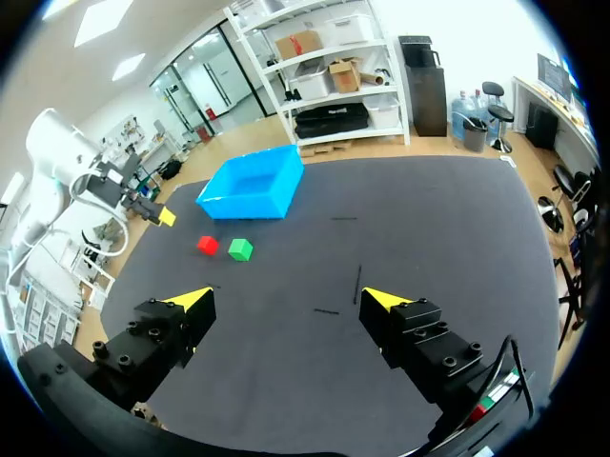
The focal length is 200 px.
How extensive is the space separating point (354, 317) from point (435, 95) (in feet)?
6.208

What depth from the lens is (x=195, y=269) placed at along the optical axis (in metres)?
0.403

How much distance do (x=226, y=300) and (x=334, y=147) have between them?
181.2 cm

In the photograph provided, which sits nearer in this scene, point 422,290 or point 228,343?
point 422,290

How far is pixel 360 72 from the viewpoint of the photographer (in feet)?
4.518

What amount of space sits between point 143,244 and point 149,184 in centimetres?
367.9

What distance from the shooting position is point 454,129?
129.6 centimetres

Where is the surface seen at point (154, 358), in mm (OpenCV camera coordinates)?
(-47, 46, 44)

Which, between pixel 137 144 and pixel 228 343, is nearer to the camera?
pixel 228 343

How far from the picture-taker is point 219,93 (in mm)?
3289

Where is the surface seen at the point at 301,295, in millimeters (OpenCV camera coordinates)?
(10, 109, 285)

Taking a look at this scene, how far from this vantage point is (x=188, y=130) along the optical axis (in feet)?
12.301

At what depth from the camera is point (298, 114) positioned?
1.872 meters

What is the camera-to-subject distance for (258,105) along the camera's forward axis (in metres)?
3.339

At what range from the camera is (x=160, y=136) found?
11.321 feet

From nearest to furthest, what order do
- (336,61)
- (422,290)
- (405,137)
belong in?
(422,290) → (336,61) → (405,137)

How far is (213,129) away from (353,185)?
4.315 m

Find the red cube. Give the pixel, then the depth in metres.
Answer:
(207, 244), 0.404 metres
